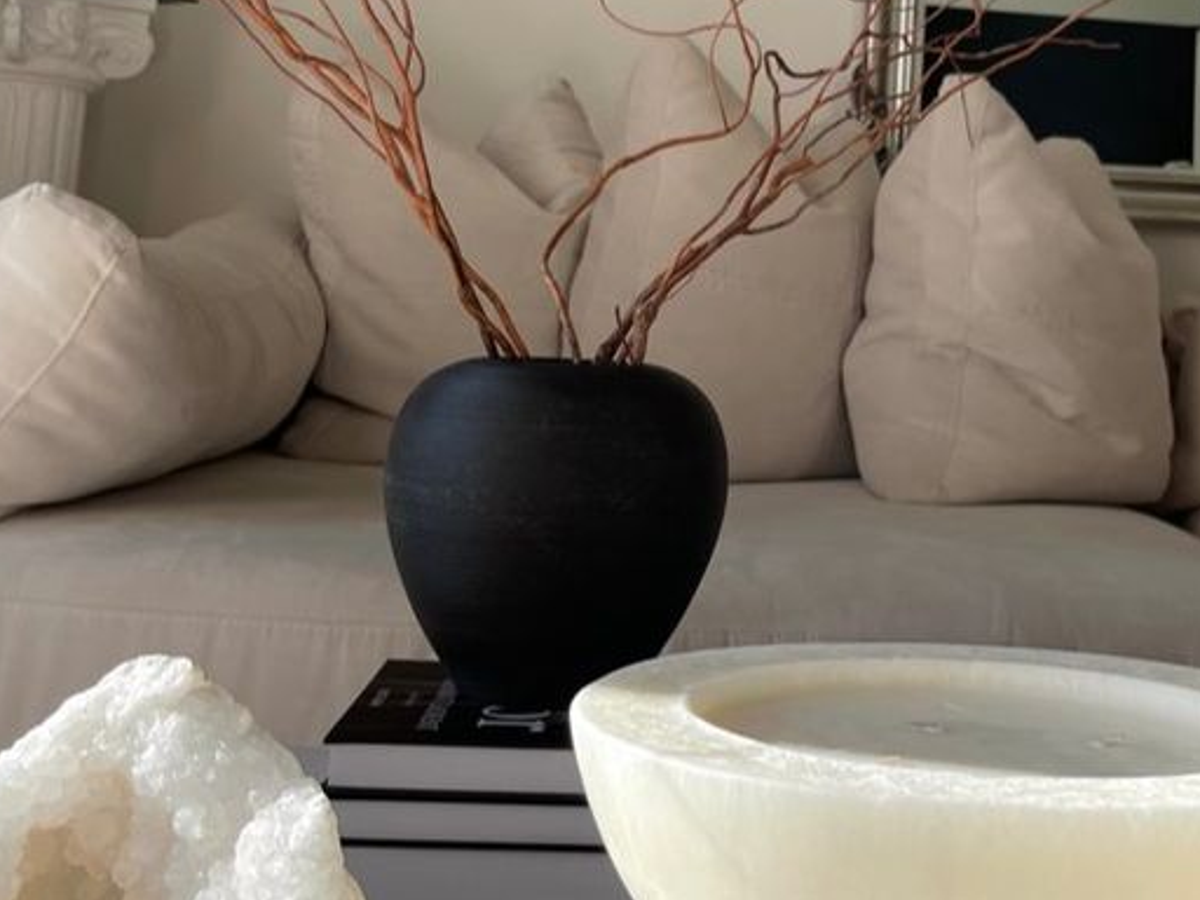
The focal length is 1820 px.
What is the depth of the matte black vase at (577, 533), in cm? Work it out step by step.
Edges: (555, 358), (555, 712)
True span: about 18.5 cm
Span in pixels = 712 - 358 = 354 px
Depth = focal length * true span / span in pixels = 1820 * 18.5 / 354 = 95.1 cm
